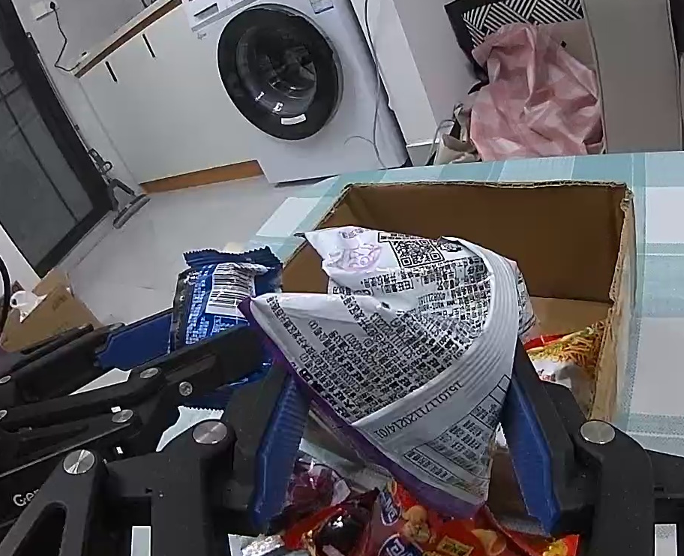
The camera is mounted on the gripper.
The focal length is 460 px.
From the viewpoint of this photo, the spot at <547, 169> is 481mm away.
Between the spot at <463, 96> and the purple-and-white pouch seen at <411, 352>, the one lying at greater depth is the spot at <463, 96>.
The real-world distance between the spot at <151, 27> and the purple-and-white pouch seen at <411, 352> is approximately 2380mm.
